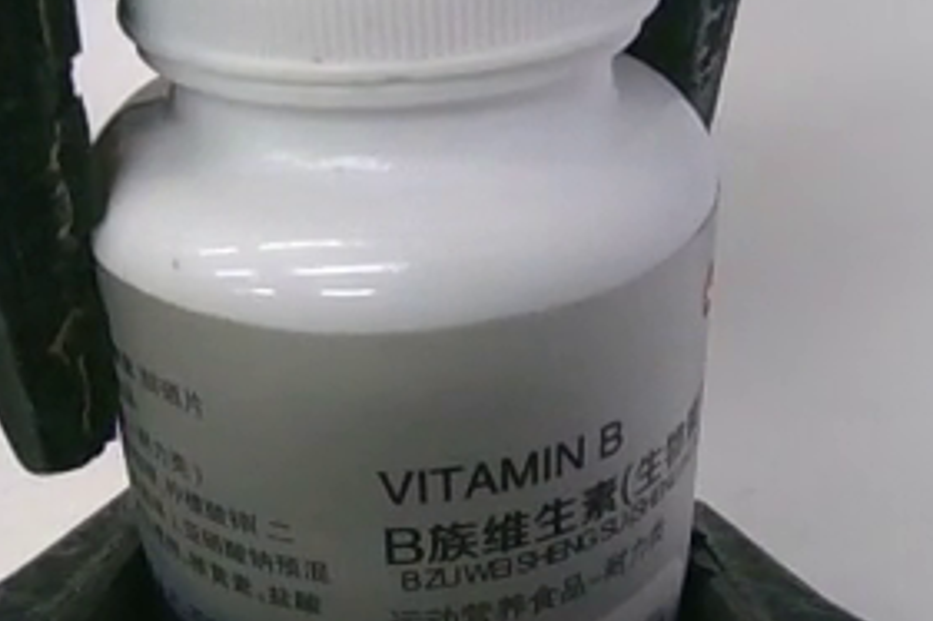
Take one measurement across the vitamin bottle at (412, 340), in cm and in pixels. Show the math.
Physical span ~ 4.5 cm
Edges: (114, 340), (705, 340)
Span in the image = 705 - 114 = 591 px
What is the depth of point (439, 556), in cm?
9.4
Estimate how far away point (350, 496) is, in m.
0.092
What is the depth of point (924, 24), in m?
0.404
